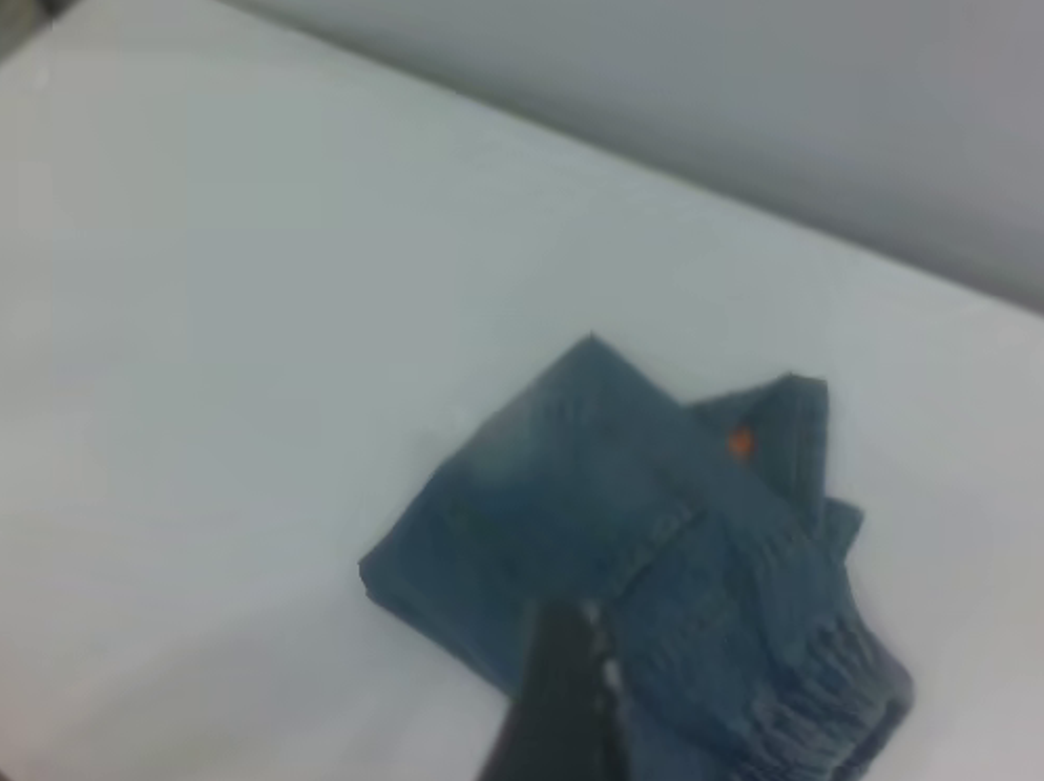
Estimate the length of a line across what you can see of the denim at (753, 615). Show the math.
Actual size ≈ 27.3 cm
Edges: (498, 413), (893, 727)
Size in pixels = sqrt((893 - 498)^2 + (727 - 413)^2) = 505 px
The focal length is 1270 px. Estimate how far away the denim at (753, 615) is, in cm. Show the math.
Distance = focal length * actual size / size in pixels = 1270 * 27.3 / 505 = 68.7 cm
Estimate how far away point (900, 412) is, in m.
0.780
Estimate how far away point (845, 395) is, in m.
0.793
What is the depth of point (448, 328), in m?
0.872
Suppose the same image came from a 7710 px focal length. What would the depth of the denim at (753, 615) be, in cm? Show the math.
Distance = focal length * actual size / size in pixels = 7710 * 27.3 / 505 = 416.8 cm
